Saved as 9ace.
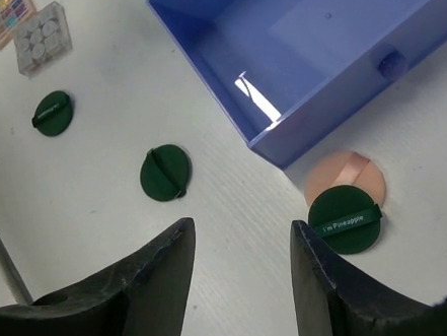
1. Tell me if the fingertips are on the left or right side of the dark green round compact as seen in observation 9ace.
left
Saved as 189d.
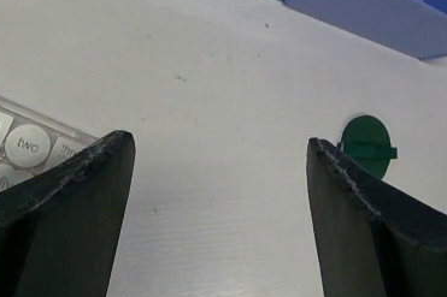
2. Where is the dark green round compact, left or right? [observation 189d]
right
